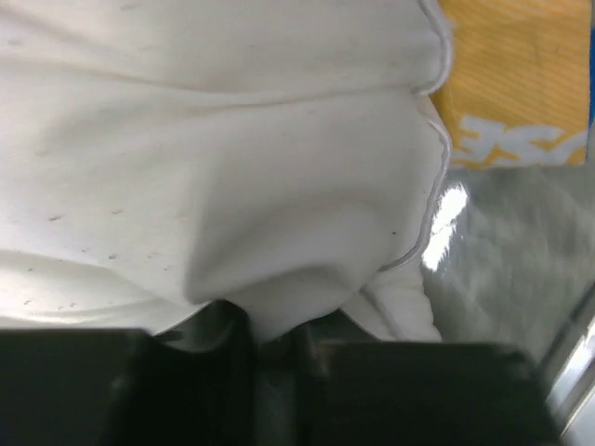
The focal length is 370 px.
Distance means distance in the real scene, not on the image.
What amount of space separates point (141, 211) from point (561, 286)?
208 mm

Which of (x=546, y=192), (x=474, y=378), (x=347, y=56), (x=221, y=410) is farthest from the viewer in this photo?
(x=546, y=192)

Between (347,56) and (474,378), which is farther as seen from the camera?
(347,56)

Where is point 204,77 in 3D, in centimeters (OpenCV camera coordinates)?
(-3.3, -5.3, 13.0)

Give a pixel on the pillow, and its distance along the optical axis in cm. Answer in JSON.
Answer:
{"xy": [232, 167], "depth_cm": 13.3}

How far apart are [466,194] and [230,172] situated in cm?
12.5

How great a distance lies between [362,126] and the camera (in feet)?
0.44

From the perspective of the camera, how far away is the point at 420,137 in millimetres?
143

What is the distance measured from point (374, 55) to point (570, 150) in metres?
0.10

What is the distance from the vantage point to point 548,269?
0.616 feet

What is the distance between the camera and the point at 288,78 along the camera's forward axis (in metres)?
0.13

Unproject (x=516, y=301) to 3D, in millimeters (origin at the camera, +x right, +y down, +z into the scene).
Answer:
(120, 41, 196)

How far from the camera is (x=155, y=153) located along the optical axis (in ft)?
0.44

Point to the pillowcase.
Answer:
(521, 74)

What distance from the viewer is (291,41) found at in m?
0.13

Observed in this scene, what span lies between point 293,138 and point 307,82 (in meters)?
0.02

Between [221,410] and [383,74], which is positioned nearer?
[221,410]

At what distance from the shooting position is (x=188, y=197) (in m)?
0.14

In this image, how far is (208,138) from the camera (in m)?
0.13
